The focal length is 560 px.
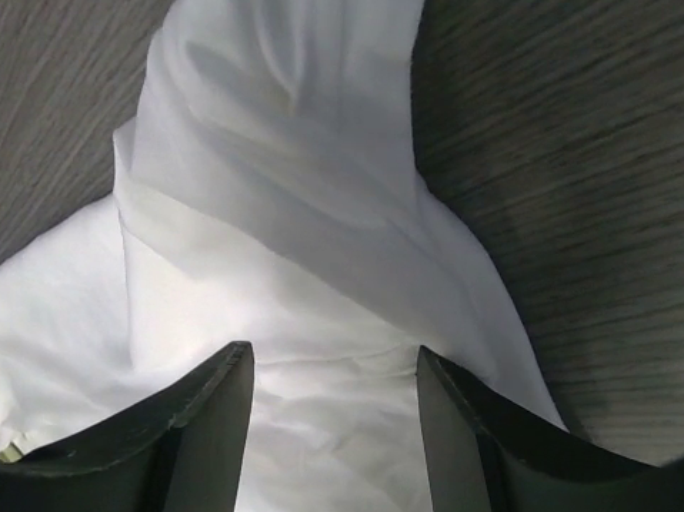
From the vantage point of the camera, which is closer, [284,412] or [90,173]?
[284,412]

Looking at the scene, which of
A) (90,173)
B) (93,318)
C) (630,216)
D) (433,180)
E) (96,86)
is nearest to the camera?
(630,216)

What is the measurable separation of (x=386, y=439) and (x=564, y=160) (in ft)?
0.333

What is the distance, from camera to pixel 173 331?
18.2 cm

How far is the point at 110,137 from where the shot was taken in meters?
0.183

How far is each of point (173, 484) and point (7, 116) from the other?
0.192 meters

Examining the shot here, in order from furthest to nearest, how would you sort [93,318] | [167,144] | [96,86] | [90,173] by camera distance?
[93,318]
[90,173]
[96,86]
[167,144]

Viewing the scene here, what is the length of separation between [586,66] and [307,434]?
0.134 meters

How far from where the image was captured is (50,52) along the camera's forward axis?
6.99 inches

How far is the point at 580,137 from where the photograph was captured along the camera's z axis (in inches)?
3.96

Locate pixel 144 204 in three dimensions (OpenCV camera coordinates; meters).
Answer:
(-0.056, -0.015, 0.161)

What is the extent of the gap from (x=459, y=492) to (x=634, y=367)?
0.167 ft

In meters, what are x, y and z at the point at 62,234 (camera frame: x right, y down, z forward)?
(-0.118, -0.009, 0.236)

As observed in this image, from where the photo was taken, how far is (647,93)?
3.58 inches

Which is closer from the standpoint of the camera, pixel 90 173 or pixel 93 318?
pixel 90 173

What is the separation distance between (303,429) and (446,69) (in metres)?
0.120

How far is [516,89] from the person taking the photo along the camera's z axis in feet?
0.337

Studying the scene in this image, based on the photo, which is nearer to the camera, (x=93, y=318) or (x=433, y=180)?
(x=433, y=180)

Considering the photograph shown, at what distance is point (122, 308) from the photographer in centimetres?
24.8

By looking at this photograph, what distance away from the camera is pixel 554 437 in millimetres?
84

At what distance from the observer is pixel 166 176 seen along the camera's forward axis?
0.497 feet

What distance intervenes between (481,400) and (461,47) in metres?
0.065

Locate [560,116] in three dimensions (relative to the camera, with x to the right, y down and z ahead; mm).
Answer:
(39, -25, 101)
